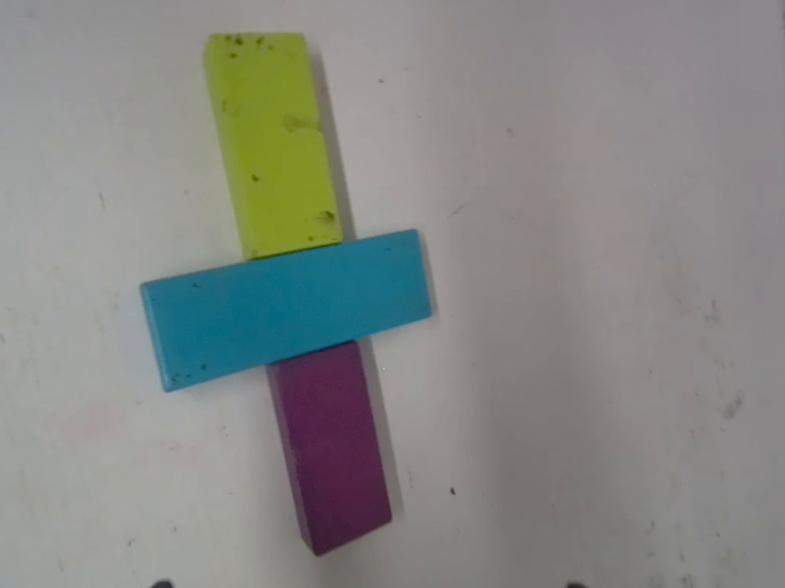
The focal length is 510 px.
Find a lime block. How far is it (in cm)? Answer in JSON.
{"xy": [272, 143], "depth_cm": 15.7}
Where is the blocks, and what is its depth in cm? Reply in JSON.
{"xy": [287, 307], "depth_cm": 15.9}
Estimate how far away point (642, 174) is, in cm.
25.1
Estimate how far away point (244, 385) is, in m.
0.168
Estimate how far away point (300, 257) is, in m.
0.161
